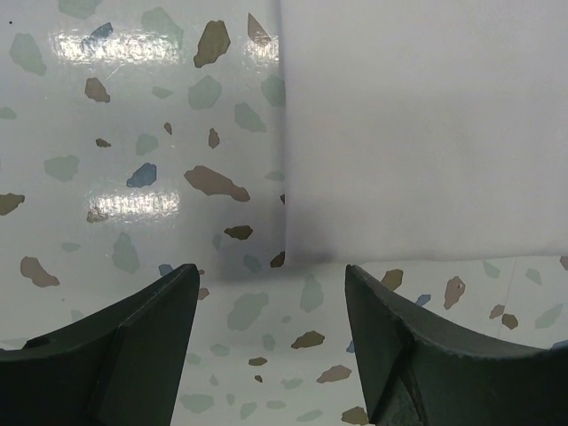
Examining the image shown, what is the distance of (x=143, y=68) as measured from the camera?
0.144 metres

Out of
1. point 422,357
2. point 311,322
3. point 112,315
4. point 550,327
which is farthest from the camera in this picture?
point 550,327

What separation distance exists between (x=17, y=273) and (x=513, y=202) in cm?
25.4

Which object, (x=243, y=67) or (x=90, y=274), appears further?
(x=90, y=274)

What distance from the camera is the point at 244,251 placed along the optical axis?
175 millimetres

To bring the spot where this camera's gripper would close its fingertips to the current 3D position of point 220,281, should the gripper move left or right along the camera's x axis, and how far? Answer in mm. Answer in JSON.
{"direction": "left", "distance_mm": 27}

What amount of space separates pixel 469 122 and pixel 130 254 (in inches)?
6.95

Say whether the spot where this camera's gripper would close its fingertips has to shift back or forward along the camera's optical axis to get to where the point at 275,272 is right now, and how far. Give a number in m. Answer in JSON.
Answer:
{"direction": "forward", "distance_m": 0.032}

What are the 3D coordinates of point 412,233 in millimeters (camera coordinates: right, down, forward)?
(64, 9, 181)

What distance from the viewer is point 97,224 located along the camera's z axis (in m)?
0.162

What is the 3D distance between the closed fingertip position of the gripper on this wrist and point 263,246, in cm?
2.8

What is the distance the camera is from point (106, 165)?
15.4 centimetres

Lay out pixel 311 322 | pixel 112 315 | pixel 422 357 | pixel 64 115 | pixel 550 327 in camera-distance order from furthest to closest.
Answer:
pixel 550 327, pixel 311 322, pixel 64 115, pixel 112 315, pixel 422 357

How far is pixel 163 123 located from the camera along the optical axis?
15.1cm

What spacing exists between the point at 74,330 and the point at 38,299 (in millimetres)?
119

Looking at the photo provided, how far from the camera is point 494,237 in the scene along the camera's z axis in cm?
18.7

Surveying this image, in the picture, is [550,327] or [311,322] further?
[550,327]

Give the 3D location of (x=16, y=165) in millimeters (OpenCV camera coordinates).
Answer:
(-120, -22, 150)

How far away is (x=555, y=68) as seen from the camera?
0.530 feet

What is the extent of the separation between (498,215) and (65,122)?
0.215 metres

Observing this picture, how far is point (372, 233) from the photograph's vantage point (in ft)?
0.587

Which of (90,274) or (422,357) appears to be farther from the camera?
(90,274)

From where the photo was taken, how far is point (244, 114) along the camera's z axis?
154mm

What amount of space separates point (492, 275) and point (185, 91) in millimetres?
189

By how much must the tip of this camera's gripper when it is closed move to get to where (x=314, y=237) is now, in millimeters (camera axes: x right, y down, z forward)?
(21, -13, 28)

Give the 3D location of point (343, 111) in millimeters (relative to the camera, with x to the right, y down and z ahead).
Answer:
(24, -48, 158)
